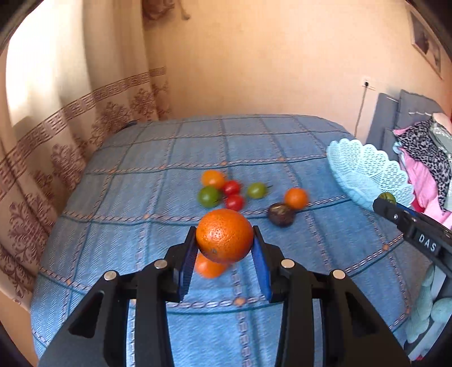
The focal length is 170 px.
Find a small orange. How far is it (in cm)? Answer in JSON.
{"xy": [295, 197], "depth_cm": 24.5}
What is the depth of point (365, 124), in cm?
110.2
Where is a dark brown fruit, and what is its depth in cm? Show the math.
Position in the image: (281, 214)
Opposite edges: (274, 224), (287, 205)
Size in the image = √((287 − 274)² + (224 − 205)²) = 23 px
Actual size ≈ 3.3 cm
Depth = focal length × actual size / size in the image = 170 × 3.3 / 23 = 24.4 cm
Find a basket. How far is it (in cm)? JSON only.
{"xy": [364, 172], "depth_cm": 30.9}
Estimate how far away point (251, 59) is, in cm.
86.9
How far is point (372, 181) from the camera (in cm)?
28.6
